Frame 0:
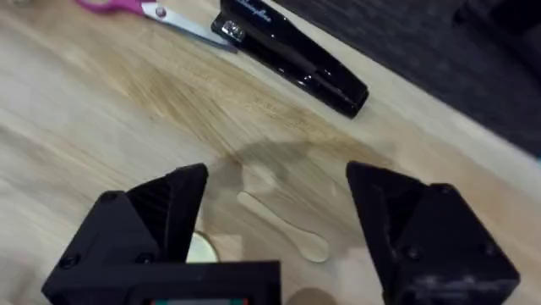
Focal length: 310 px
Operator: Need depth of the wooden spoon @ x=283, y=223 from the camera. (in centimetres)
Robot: Around 32.1 cm.
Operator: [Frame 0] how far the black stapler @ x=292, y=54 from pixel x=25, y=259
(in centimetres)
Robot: Around 33.1 cm.
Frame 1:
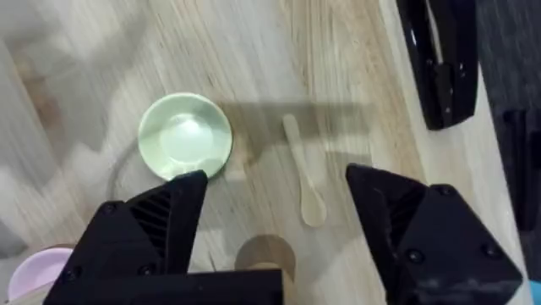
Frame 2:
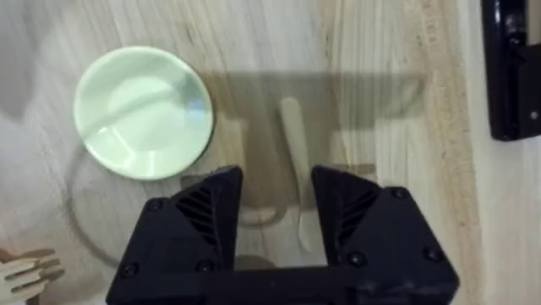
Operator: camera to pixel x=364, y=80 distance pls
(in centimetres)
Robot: Around 20.3 cm.
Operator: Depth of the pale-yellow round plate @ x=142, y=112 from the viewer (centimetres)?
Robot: Around 19.0 cm.
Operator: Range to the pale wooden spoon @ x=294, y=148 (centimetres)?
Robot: Around 20.7 cm.
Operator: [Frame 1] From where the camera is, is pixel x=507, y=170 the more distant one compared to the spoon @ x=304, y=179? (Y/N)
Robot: Y.
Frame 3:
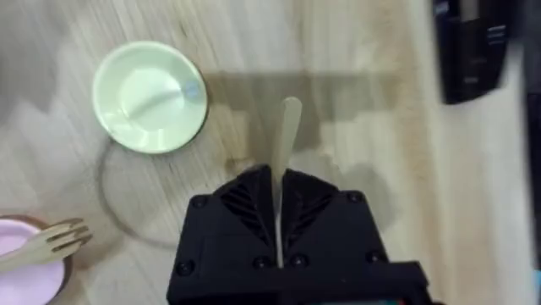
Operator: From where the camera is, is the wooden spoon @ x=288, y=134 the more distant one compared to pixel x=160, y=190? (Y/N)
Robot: N.
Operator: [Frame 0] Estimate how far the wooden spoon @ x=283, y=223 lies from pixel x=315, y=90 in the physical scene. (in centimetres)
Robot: Around 14.4 cm.
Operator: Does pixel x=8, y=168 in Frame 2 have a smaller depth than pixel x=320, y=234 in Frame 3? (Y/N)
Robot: N.
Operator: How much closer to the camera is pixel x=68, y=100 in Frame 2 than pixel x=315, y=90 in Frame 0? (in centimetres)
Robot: 14.2 cm.
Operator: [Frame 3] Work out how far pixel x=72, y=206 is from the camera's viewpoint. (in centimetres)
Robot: Around 24.6 cm.
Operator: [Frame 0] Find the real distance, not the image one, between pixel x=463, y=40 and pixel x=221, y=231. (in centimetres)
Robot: Around 146.5 cm.
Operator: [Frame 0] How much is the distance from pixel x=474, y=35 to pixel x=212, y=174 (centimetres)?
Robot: Around 148.7 cm.
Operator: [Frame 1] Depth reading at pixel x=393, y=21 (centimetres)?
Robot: Around 29.4 cm.
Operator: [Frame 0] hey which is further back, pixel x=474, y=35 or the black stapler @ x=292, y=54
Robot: Pixel x=474, y=35.
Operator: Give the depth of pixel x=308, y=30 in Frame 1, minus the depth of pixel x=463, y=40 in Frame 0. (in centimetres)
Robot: -106.2 cm.
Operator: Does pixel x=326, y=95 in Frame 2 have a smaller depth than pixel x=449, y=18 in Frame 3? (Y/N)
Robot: Y.
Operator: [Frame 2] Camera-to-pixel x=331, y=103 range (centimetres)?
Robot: Around 20.4 cm.
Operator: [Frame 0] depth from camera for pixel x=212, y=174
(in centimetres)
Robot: Around 32.4 cm.
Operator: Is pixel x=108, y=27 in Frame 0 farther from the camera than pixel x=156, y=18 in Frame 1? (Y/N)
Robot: Y.
